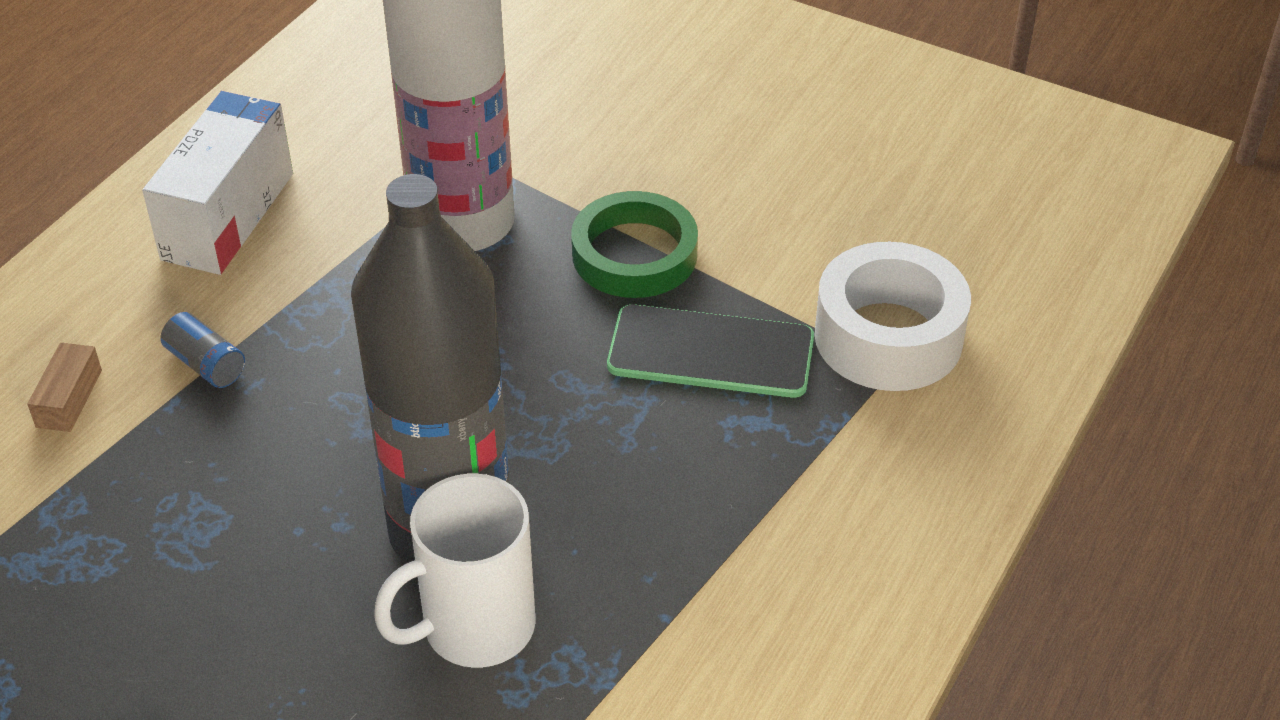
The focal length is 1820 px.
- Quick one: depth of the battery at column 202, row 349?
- The depth is 1.37 metres.
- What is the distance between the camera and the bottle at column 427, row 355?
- Its depth is about 1.10 metres.
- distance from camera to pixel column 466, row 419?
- Maybe 1.15 metres.
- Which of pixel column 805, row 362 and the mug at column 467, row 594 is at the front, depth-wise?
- Should be the mug at column 467, row 594.
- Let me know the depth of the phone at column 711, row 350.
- It's roughly 1.40 metres from the lens.
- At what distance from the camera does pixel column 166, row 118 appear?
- 2.85 metres from the camera.
